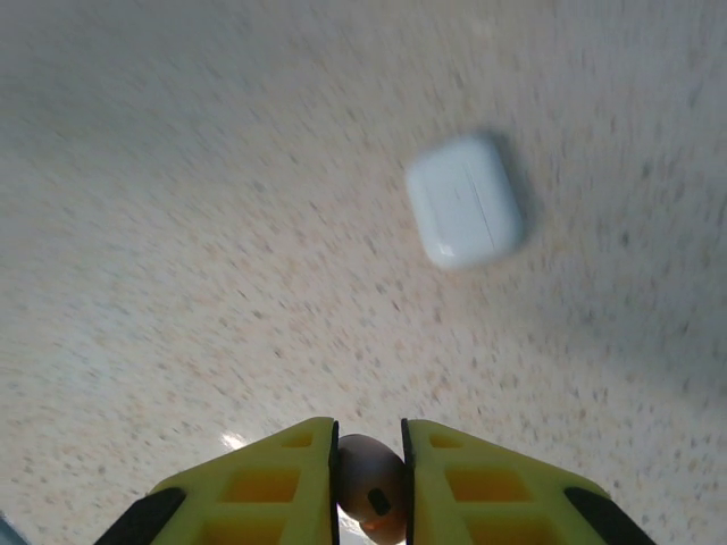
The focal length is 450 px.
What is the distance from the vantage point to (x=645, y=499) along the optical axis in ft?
0.557

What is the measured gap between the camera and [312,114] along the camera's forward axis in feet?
0.832

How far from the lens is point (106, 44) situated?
328 millimetres

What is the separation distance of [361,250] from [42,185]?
261 mm

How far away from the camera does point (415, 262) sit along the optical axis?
0.218 metres

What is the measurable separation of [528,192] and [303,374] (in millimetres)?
141

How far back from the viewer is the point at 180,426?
24.8cm

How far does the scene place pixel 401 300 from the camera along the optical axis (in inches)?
8.54

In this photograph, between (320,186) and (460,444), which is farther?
(320,186)

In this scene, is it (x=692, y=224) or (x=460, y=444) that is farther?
(x=692, y=224)

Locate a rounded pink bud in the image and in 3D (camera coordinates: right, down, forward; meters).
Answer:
(369, 492), at (0.001, 0.039, 0.080)

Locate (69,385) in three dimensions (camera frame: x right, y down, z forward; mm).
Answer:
(-189, 69, 282)

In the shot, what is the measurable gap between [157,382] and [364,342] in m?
0.130

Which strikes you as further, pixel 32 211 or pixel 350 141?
pixel 32 211

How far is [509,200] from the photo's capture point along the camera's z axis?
7.50 inches

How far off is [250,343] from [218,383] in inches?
1.14

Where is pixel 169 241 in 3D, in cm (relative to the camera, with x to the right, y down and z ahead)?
(-12.1, -2.2, 27.4)

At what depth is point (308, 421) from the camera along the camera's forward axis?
8.7cm
